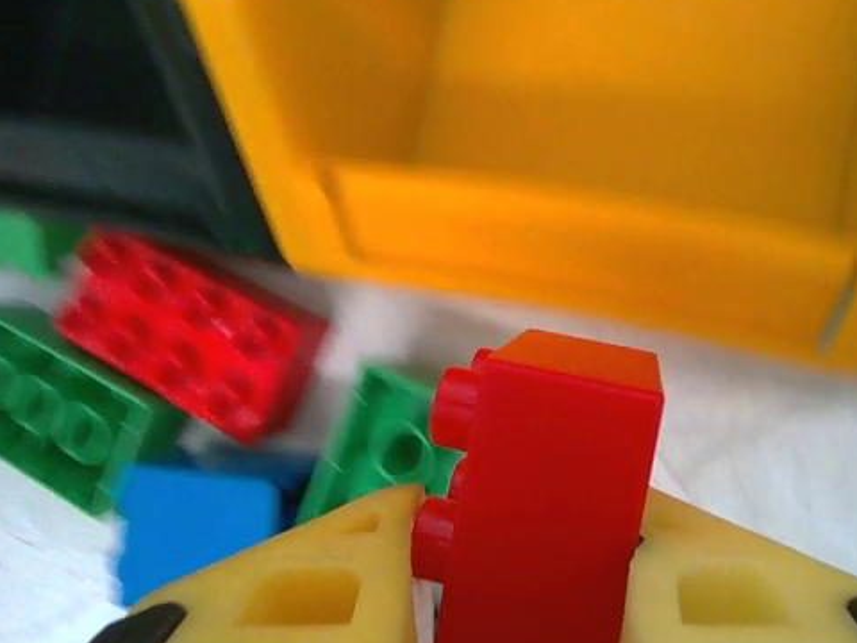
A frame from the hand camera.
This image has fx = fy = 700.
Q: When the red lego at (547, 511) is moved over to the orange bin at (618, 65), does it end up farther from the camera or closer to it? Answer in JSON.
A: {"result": "farther"}
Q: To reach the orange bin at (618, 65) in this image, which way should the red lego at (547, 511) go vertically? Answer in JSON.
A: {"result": "up"}
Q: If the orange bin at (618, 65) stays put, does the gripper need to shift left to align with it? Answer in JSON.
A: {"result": false}
